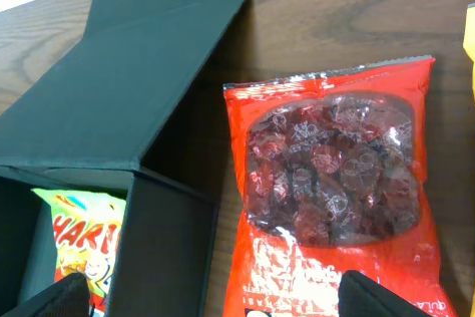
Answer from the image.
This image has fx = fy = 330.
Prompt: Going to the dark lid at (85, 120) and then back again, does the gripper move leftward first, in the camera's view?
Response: yes

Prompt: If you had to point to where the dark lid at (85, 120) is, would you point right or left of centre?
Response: left

